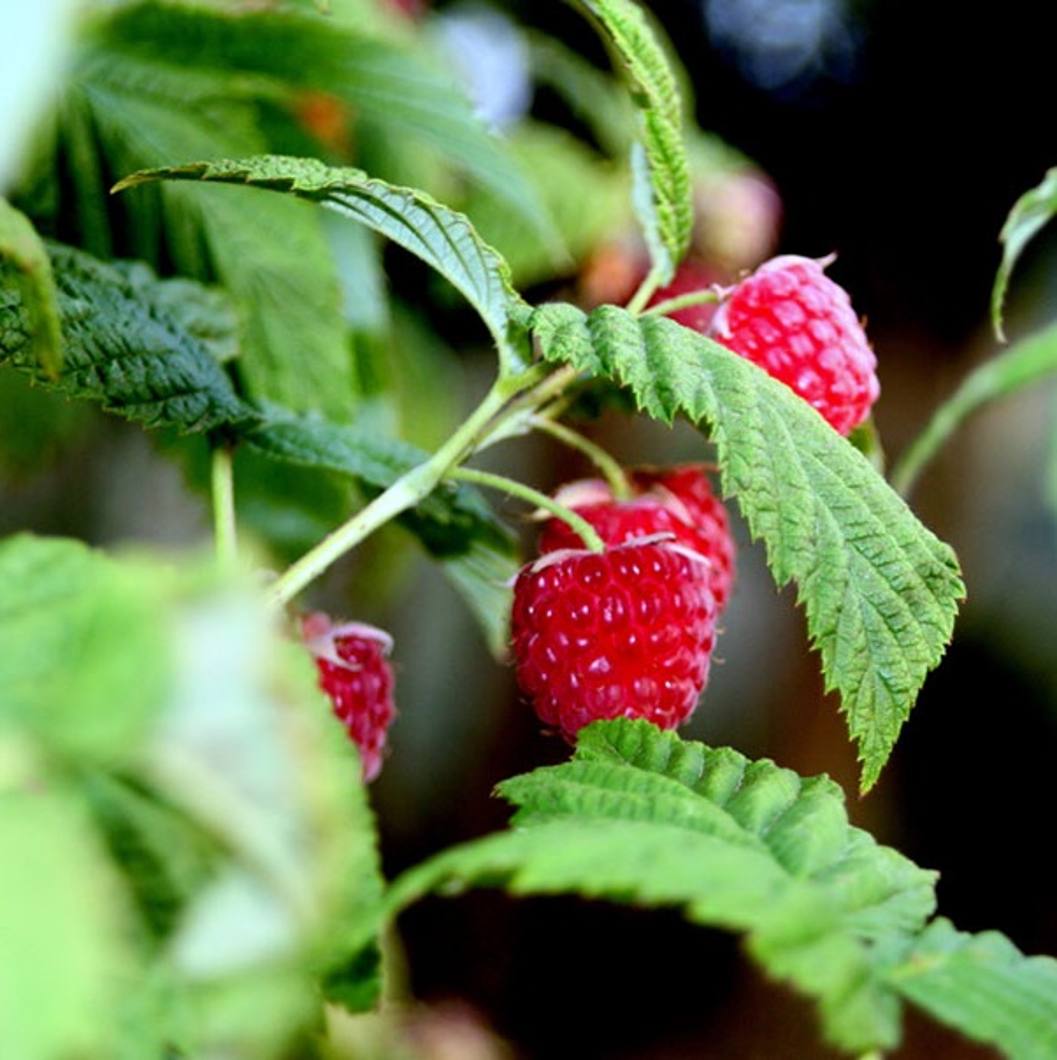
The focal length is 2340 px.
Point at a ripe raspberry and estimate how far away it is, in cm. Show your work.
Position in the image: (613, 634)
Endpoints: (515, 653), (715, 615)
Apparent size = sqrt((715 - 515)^2 + (653 - 615)^2) = 204 px
Actual size ≈ 2.2 cm
Depth = focal length * actual size / apparent size = 2340 * 2.2 / 204 = 25.2 cm
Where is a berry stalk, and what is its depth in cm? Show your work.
Position in the image: (406, 487)
Endpoints: (273, 602), (536, 378)
Apparent size = sqrt((536 - 273)^2 + (602 - 378)^2) = 345 px
Actual size ≈ 3.3 cm
Depth = focal length * actual size / apparent size = 2340 * 3.3 / 345 = 22.4 cm
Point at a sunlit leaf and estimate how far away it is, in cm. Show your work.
Position in the image: (796, 508)
Endpoints: (613, 307), (929, 669)
Apparent size = sqrt((929 - 613)^2 + (669 - 307)^2) = 481 px
Actual size ≈ 4.5 cm
Depth = focal length * actual size / apparent size = 2340 * 4.5 / 481 = 21.9 cm
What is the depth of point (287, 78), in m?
0.319
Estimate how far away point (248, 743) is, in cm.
14.1
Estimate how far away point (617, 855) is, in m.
0.163
